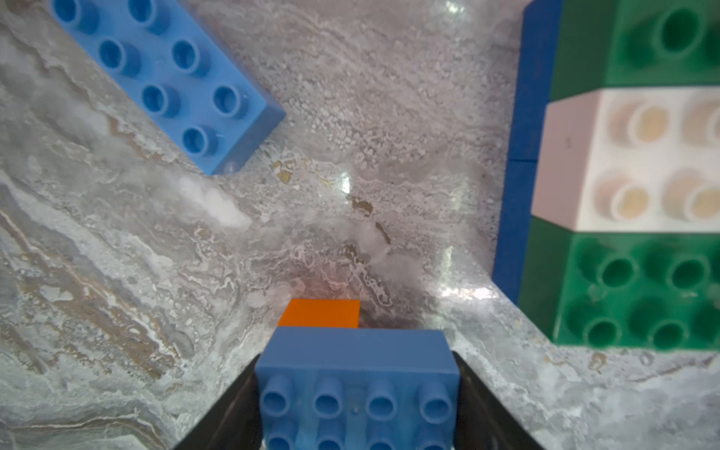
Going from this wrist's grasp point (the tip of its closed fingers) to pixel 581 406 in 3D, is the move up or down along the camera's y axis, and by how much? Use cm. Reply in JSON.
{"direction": "down", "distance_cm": 3.3}

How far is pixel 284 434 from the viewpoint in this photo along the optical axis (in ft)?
0.253

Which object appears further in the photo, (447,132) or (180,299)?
(180,299)

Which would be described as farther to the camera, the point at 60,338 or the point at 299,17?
the point at 60,338

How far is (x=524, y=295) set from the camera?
3.37 inches

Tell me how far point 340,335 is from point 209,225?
0.072m

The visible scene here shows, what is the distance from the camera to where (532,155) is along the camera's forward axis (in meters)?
0.082

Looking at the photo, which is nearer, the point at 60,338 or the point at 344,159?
the point at 344,159

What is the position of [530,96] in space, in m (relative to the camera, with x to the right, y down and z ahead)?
(0.057, -0.039, 0.083)

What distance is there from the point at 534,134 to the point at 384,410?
9.3 cm

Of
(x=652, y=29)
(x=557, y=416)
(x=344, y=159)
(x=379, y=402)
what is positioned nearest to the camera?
(x=652, y=29)

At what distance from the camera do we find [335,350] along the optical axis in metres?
0.083

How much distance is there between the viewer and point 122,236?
0.114m

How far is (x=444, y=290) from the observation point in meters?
0.111

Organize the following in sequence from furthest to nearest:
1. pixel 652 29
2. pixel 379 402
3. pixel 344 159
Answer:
pixel 344 159
pixel 379 402
pixel 652 29

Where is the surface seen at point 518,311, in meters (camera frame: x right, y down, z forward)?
(0.071, 0.037, 0.111)

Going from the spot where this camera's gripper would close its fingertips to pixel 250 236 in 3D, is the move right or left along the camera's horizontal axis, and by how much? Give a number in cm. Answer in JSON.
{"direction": "left", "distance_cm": 4.7}

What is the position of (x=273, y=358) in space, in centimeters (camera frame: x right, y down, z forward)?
(-2.7, 4.1, 8.0)

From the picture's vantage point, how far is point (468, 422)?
73 mm

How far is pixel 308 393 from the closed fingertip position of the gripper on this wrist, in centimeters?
2.3

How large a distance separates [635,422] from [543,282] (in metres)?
0.115

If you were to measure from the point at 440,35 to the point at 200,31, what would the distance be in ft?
0.257

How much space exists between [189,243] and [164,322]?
43 millimetres

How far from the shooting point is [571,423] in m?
0.123

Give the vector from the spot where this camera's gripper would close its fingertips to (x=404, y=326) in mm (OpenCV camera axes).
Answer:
(22, -5, 21)

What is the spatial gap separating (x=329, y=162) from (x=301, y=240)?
0.109ft

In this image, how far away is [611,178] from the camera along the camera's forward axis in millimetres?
60
